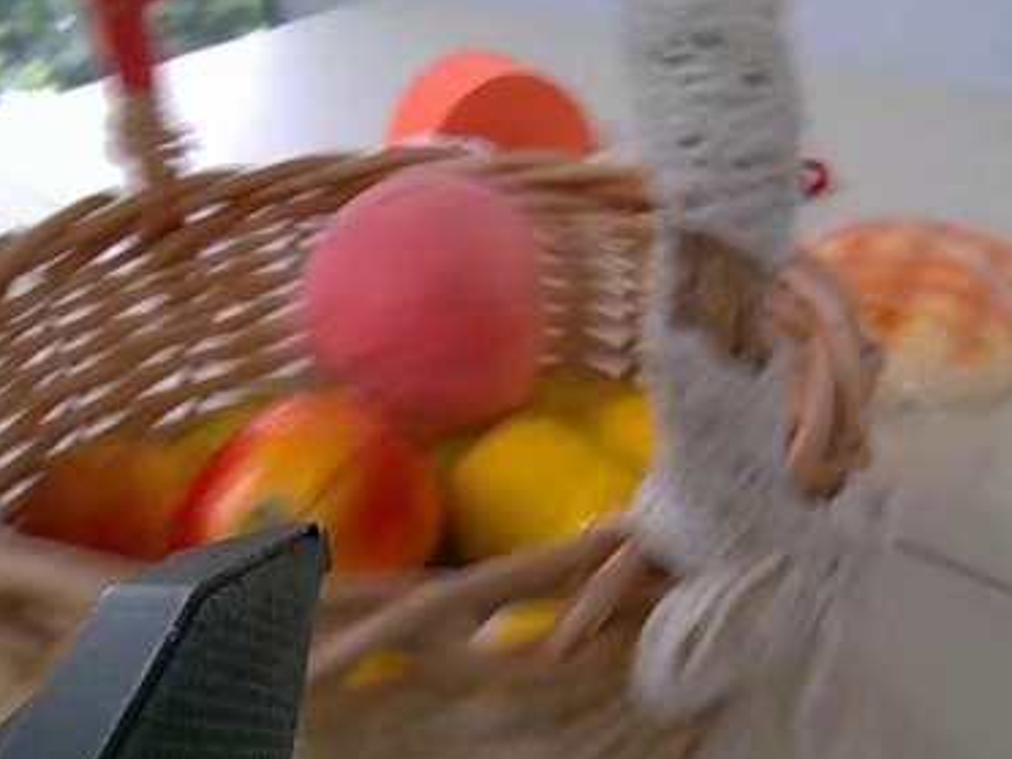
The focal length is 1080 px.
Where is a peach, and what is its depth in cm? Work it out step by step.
Location: (428, 295)
Edge pixels: (330, 219), (538, 371)
Apparent size = sqrt((538 - 330)**2 + (371 - 219)**2) = 258 px
Real size ~ 6.2 cm
Depth = focal length * real size / apparent size = 1080 * 6.2 / 258 = 26.0 cm
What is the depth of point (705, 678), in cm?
13.5
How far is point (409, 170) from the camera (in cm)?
27.0
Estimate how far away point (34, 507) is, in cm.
23.5
